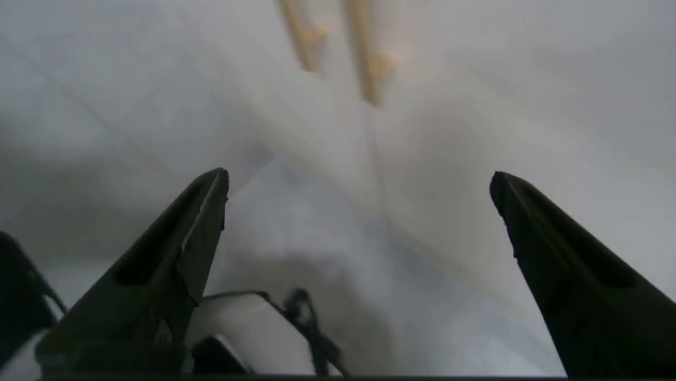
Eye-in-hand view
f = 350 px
Query: What's the z-distance of pixel (309,258) from the camera (inches)? Digits only.
Result: 34.1
Query: How much further away from here is pixel (163,170) than pixel (56,119) (inches)? Digits only.
Result: 7.8
Query: Could you check which is nearer to the camera, pixel (238,239) or pixel (176,125)?
Result: pixel (176,125)
Query: what is distance of pixel (47,179) to the camera
(in inches) Digits only.
Result: 24.2
Query: please estimate depth for pixel (60,19)
(in inches) Digits only.
Result: 20.2
